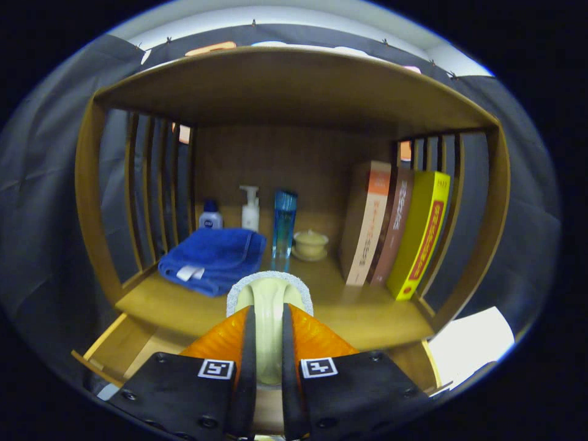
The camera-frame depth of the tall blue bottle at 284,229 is 494 mm.
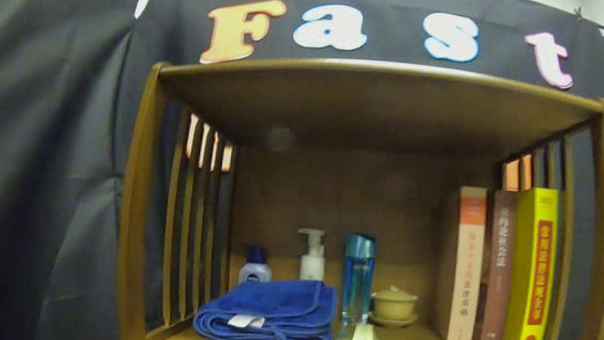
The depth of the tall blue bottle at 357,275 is 621 mm.
